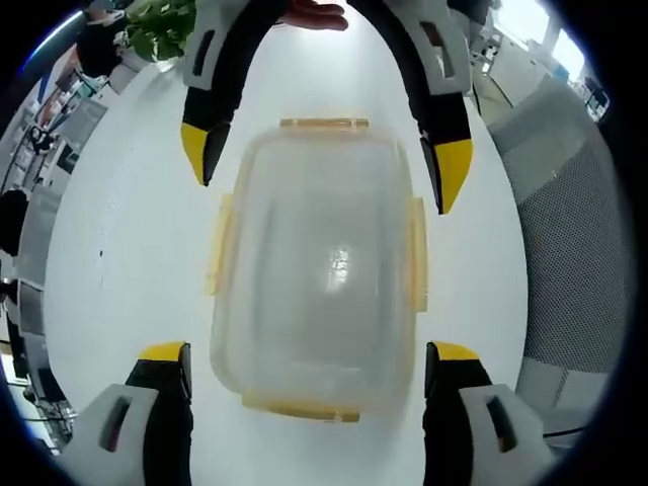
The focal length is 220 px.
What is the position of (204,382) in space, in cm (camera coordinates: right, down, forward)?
(-11.4, 13.6, 15.9)

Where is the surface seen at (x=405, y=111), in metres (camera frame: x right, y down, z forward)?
(0.110, -0.168, 0.217)

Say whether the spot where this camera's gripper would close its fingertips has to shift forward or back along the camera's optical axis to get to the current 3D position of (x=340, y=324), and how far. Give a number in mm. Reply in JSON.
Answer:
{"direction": "forward", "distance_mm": 40}

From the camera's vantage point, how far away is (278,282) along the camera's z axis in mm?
178

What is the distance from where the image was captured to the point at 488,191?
0.180 meters

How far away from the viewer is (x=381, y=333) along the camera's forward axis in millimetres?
159

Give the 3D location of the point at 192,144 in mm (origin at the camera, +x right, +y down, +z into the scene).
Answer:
(-75, -60, 102)

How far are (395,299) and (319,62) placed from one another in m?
0.373

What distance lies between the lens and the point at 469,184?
185mm

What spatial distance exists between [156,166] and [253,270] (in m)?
0.242

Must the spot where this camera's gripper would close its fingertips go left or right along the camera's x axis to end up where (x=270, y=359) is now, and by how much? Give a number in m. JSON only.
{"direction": "left", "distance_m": 0.038}

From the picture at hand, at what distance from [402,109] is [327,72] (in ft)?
0.450

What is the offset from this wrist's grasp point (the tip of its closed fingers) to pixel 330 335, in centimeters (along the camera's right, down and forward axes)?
(1.2, 2.2, 3.9)

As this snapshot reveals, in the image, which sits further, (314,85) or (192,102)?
(314,85)

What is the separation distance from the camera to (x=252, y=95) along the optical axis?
252 millimetres

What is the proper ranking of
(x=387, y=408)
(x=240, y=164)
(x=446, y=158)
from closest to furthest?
(x=446, y=158) → (x=387, y=408) → (x=240, y=164)

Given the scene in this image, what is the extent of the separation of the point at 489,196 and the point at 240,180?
275mm

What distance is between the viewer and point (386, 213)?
0.606 ft

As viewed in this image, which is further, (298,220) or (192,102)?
(298,220)

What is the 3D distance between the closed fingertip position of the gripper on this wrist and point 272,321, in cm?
6.0

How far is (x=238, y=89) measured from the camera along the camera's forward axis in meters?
0.087

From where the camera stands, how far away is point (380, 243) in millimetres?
178

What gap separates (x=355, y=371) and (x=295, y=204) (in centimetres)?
15.6

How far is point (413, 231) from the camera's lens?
17.8 cm

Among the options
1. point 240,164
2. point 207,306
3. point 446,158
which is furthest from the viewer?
point 240,164

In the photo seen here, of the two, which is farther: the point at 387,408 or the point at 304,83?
the point at 304,83

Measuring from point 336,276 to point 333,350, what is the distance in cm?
6.2
